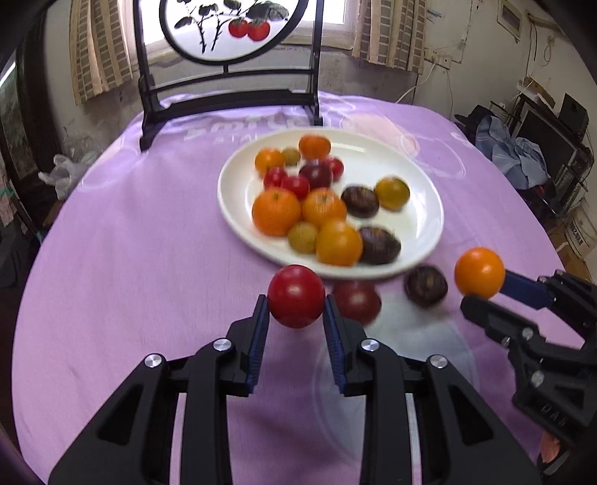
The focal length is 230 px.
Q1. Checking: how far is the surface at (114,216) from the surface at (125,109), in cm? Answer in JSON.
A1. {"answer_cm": 102.9}

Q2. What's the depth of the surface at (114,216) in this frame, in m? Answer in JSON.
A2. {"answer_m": 0.229}

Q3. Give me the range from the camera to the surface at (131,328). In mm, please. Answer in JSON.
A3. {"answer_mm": 156}

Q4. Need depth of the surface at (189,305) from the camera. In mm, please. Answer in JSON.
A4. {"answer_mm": 177}

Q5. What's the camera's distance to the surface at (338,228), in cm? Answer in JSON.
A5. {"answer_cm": 17.0}

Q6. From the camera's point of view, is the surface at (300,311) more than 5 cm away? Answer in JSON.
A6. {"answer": true}

